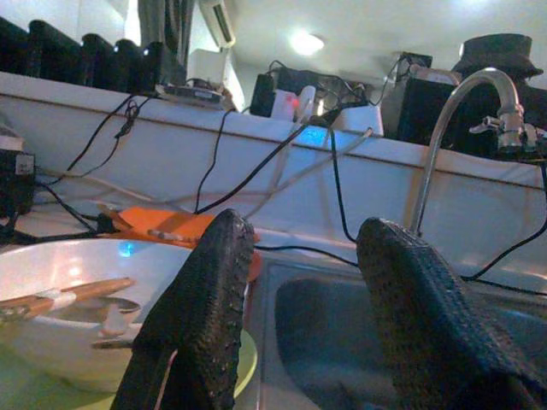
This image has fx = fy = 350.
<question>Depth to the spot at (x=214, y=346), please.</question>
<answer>Around 2.4 inches</answer>
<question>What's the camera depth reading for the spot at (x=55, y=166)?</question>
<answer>Around 24.1 inches</answer>
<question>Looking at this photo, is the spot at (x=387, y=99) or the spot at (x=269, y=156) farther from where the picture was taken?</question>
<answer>The spot at (x=387, y=99)</answer>
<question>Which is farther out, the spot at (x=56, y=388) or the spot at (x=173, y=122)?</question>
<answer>The spot at (x=173, y=122)</answer>
